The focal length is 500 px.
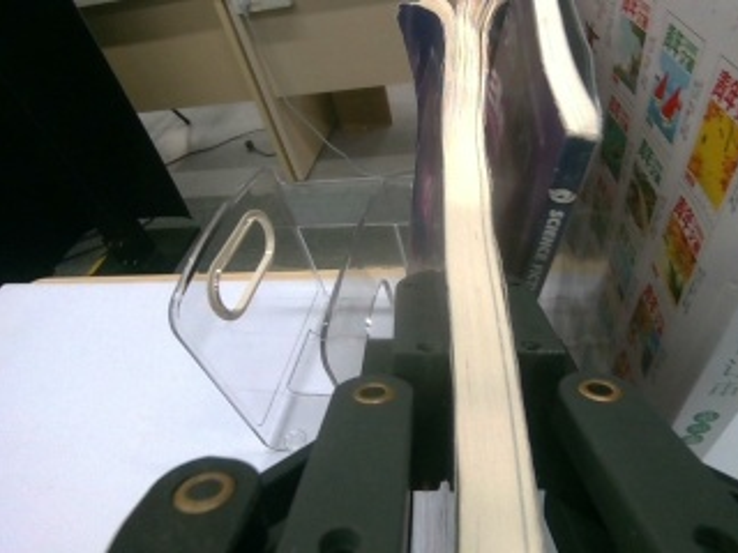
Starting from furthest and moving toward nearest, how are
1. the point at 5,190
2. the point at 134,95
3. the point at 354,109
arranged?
the point at 354,109, the point at 134,95, the point at 5,190

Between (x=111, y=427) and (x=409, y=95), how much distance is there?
1932mm

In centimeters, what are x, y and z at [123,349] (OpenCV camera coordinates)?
(-22.1, 6.6, 47.4)

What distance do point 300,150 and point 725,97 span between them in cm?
179.1

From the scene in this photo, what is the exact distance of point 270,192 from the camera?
0.354 metres

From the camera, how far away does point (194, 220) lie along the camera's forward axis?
1.824 m

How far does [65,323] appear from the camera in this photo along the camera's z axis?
20.48 inches

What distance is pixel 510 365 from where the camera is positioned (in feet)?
0.232

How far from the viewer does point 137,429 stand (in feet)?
1.332

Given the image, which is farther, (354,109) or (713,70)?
(354,109)

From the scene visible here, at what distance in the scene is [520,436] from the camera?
0.063 meters

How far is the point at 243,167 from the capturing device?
2043mm

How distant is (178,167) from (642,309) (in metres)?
2.244

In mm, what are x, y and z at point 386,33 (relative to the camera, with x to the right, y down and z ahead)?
(51, -678, 1393)

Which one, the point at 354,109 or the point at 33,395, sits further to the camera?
the point at 354,109

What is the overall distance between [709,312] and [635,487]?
0.092 m

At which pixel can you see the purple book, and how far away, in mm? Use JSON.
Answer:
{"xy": [478, 346], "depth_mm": 73}

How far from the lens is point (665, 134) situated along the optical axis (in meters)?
0.142
